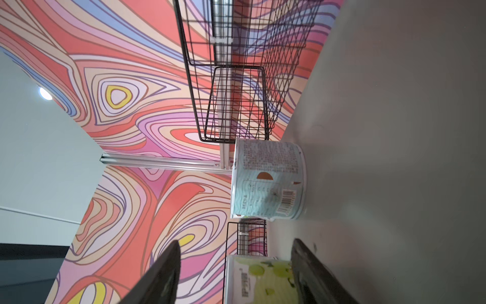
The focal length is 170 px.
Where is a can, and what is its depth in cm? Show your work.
Position in the image: (269, 177)
Endpoints: (266, 218), (271, 141)
Size in pixels = sqrt((271 - 266)^2 + (218 - 141)^2) = 77 px
Actual size ≈ 6.9 cm
Distance from the camera = focal length * actual size / size in pixels = 170 * 6.9 / 77 = 15.2 cm
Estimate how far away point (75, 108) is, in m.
0.500
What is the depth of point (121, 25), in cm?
30.9
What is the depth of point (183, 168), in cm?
68.4
